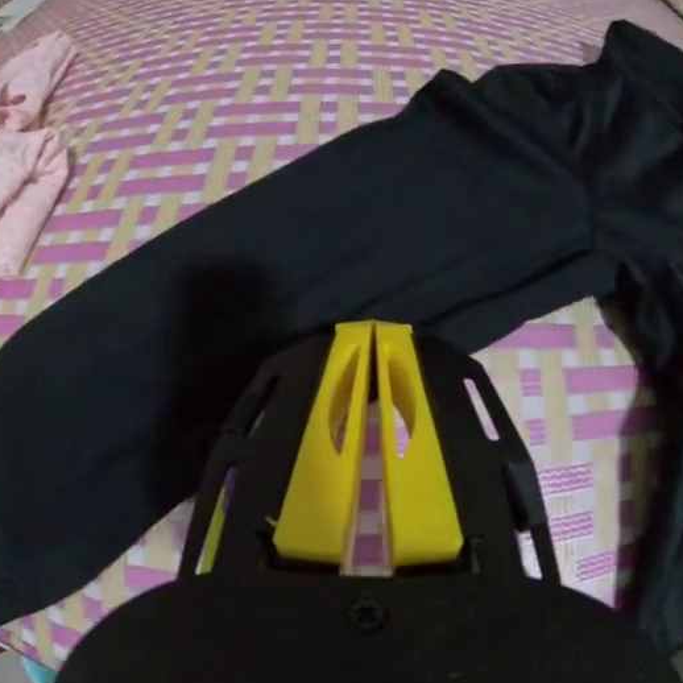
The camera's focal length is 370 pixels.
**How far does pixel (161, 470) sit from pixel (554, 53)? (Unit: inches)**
About 19 inches

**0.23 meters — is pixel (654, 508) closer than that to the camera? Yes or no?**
Yes

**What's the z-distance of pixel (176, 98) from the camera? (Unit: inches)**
About 9 inches

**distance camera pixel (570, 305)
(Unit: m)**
About 0.18 meters

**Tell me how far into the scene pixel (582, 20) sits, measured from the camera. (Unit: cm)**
About 32 centimeters

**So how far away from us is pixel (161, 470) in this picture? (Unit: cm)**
About 15 centimeters

